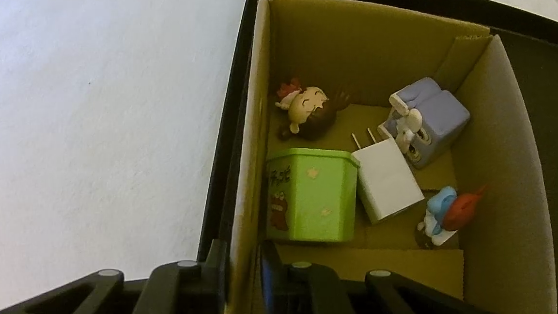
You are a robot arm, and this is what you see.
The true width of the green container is 49mm.
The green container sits 186mm from the camera.
